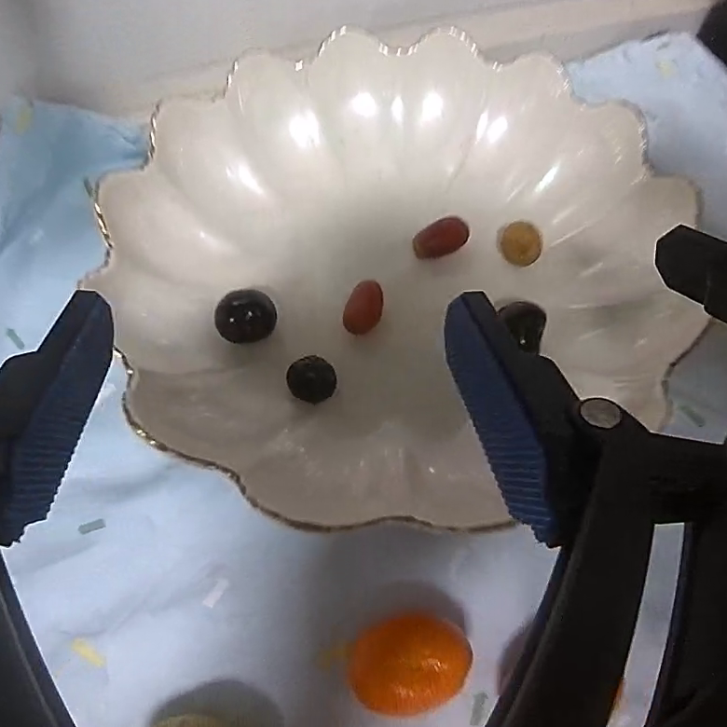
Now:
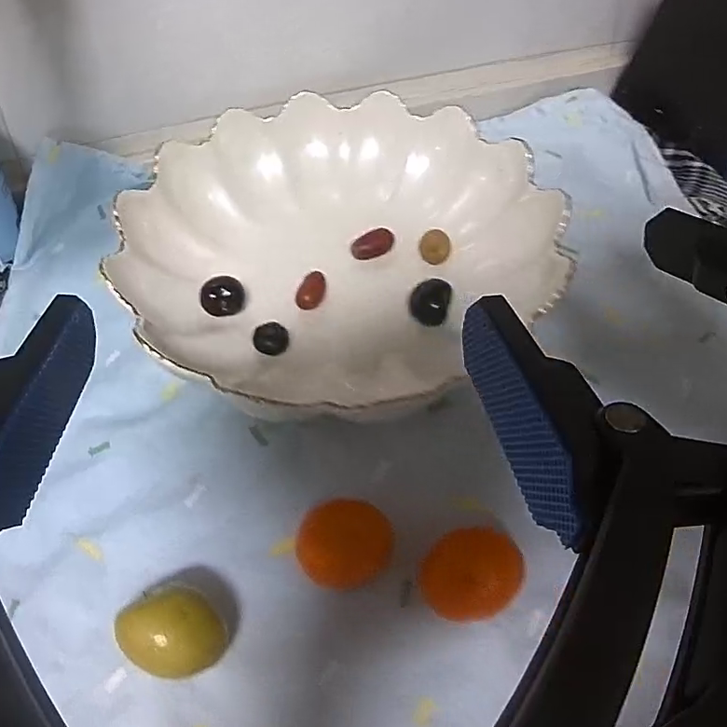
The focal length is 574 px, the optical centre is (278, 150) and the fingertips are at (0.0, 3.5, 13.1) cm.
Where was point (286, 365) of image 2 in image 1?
[332, 418]
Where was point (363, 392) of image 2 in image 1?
[435, 456]
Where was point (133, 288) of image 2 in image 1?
[124, 312]
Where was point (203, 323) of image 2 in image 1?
[221, 356]
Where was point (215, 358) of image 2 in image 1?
[234, 413]
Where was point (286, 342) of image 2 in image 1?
[332, 384]
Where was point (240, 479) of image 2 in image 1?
[274, 573]
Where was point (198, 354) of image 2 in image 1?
[214, 410]
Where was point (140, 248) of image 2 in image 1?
[132, 252]
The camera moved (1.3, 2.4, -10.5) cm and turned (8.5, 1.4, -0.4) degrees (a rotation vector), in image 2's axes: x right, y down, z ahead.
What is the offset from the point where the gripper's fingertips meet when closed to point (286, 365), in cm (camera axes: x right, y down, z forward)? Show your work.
In image 1: (332, 418)
Lens distortion: large, but it mostly cancels out here
Corrected for the turn = (332, 418) rotated by (-8.5, -1.4, 0.4) degrees = (320, 530)
Shift in y = 530 − 365 = 165 px
Pixels from centre = 530 − 150 = 380 px
Depth = (focal length × move down − pixels from centre × move ahead) ÷ shift = (574 × 2.4 − 380 × (-10.5)) ÷ 165 = (1377.6 − (-3990)) ÷ 165 = 5367.6 ÷ 165 = 32.5 cm
Right of the camera ≈ 0.5 cm
Down from the camera ≈ 12.8 cm
Offset = (right, down, depth) − fingertips = (0.5, 12.8, 32.5) − (0.0, 3.5, 13.1) = (0.5, 9.3, 19.4) cm
Would closing now pinch that exact spot? no
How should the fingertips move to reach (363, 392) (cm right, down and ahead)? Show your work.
In image 1: (435, 456)
Lens distortion: too large to triangulate
Estimated depth ≈ 29.2 cm
Right of the camera ≈ 4.6 cm
Down from the camera ≈ 13.2 cm
Offset = (right, down, depth) − fingertips = (4.6, 13.2, 29.2) − (0.0, 3.5, 13.1) = (4.6, 9.7, 16.1) cm
Would closing now pinch that exact spot? no
